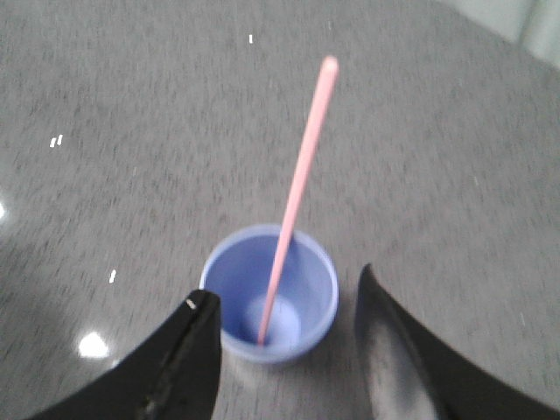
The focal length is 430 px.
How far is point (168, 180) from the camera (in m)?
0.399
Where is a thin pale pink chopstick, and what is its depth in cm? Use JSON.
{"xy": [329, 67], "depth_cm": 17.4}
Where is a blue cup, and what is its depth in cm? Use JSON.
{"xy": [236, 273], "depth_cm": 28.4}
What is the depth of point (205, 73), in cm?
46.6
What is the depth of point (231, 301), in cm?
30.3
